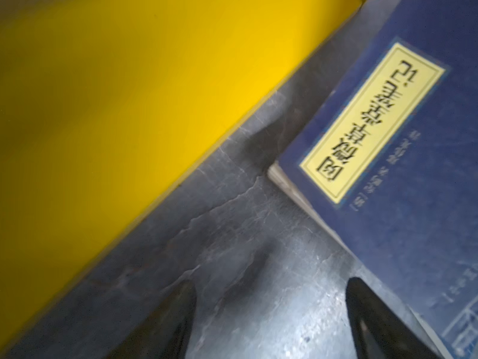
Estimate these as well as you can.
Prompt: fingertips—the navy book seen at 416,165 distance? [cm]
Response: The navy book seen at 416,165 is 9.2 centimetres away.

Prompt: Left or right of the claw is the yellow label seen at 406,75?
Response: Confirmed: right.

Prompt: Give the depth of the yellow label seen at 406,75 relative to the camera. [cm]
Response: Estimated at 10.3 centimetres.

Prompt: For alignment with the yellow label seen at 406,75, how much vertical motion in the tool frame does the gripper need? [cm]
Response: You need 8.5 centimetres up.

